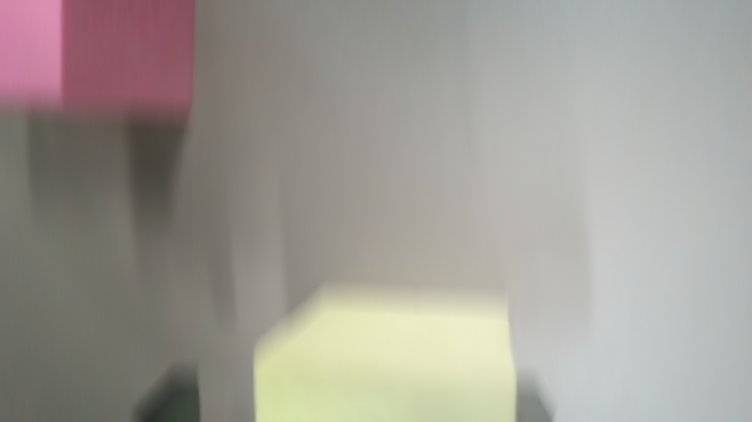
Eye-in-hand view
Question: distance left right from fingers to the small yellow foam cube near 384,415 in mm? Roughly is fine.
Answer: 10 mm to the right

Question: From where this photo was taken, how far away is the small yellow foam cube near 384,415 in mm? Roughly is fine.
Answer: 121 mm

